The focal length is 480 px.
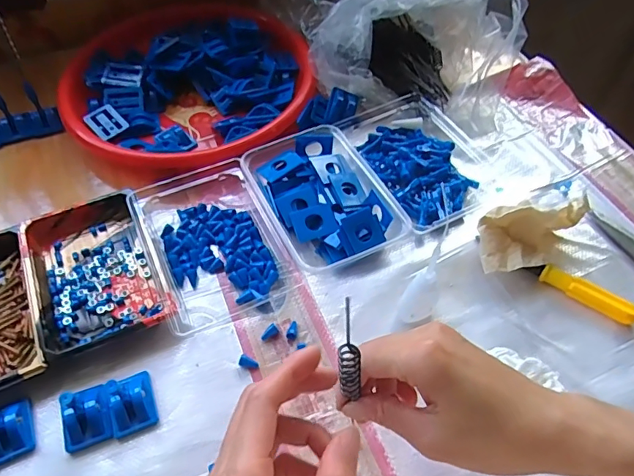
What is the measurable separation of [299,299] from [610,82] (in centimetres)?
150.3

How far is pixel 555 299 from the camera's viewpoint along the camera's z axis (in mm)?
430

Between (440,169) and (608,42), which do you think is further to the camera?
(608,42)

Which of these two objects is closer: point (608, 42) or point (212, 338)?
point (212, 338)

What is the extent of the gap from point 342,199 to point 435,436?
0.849 ft

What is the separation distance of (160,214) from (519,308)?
14.20 inches

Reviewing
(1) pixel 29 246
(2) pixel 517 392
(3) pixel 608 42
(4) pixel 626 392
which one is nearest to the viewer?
(2) pixel 517 392

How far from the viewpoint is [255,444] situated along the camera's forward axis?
0.22m

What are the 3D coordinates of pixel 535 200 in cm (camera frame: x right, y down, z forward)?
(22.5, -3.9, 49.7)

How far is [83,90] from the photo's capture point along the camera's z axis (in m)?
0.59

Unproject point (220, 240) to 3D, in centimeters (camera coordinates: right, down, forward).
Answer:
(-9.4, 0.3, 47.4)

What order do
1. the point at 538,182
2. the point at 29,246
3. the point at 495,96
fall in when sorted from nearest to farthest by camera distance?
the point at 29,246, the point at 538,182, the point at 495,96

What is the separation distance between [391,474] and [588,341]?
0.664 feet

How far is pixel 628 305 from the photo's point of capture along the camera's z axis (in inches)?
16.08

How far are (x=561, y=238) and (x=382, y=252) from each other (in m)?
0.18

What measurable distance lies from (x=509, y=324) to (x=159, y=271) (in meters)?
0.31

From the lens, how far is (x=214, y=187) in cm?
52.3

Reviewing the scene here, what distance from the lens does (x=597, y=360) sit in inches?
15.70

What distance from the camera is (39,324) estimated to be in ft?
1.34

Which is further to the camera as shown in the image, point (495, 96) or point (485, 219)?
point (495, 96)

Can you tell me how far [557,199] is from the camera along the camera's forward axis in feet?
1.65

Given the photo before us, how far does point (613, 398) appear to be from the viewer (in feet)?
1.25

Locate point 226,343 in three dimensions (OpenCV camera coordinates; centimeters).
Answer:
(-7.8, 9.0, 41.6)
